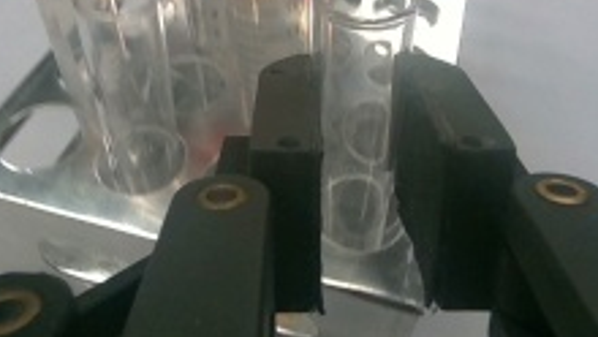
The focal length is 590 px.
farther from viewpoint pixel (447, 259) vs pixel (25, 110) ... pixel (25, 110)
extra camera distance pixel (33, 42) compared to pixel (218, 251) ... 7.6 inches
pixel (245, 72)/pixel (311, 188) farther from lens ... pixel (245, 72)
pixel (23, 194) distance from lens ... 4.9 inches
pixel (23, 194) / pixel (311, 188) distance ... 2.9 inches
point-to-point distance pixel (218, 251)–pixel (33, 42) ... 9.0 inches
